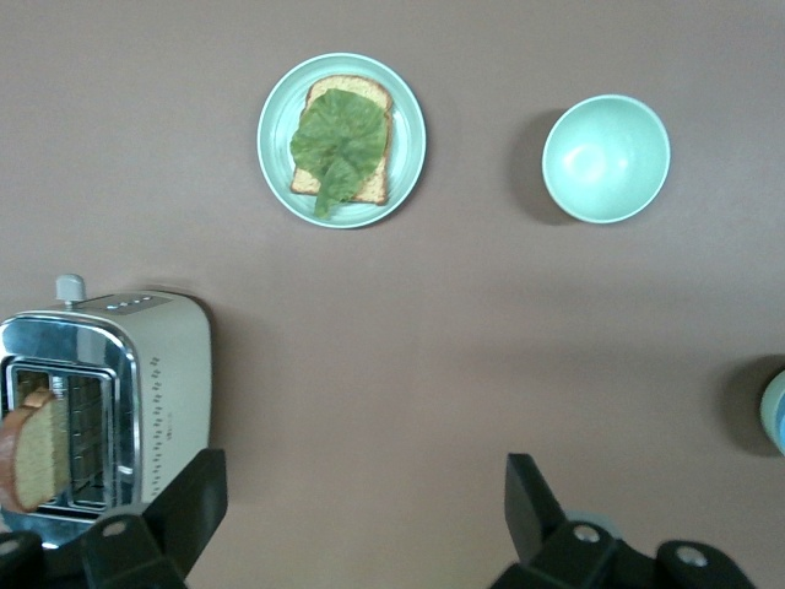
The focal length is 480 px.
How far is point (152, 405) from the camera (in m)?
0.483
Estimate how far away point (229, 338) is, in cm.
62.8
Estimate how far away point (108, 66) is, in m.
0.582
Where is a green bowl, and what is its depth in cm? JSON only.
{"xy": [606, 156], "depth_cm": 55.2}
